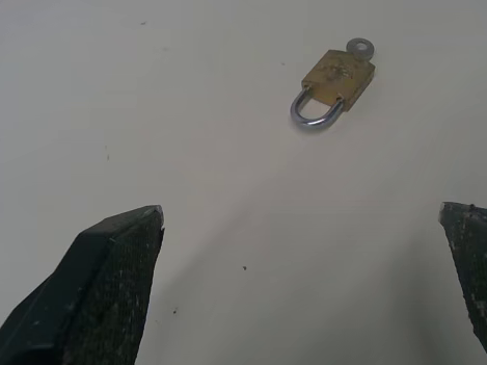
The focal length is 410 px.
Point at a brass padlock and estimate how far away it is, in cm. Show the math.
Position in the image: (340, 77)
Edges: (315, 66), (355, 101)
Size in pixels = sqrt((355 - 315)**2 + (101 - 66)**2) = 53 px
True size ~ 2.4 cm
Distance = focal length * true size / size in pixels = 410 * 2.4 / 53 = 18.6 cm
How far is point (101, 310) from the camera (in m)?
0.066
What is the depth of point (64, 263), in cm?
6.8
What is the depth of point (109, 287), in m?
0.070
